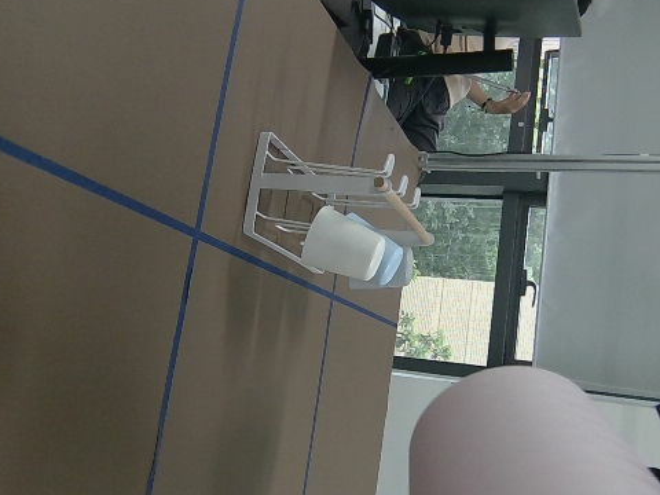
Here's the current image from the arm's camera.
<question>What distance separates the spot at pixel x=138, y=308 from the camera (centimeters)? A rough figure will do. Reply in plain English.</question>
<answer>Depth: 61 cm.</answer>
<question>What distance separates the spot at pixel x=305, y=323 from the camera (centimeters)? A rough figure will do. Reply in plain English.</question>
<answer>Depth: 96 cm.</answer>
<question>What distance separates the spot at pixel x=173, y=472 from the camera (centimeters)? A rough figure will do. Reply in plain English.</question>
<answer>Depth: 67 cm.</answer>
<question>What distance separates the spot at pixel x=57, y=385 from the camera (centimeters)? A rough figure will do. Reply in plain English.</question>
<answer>Depth: 53 cm.</answer>
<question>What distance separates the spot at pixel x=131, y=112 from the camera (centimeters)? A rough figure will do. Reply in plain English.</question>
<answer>Depth: 59 cm.</answer>
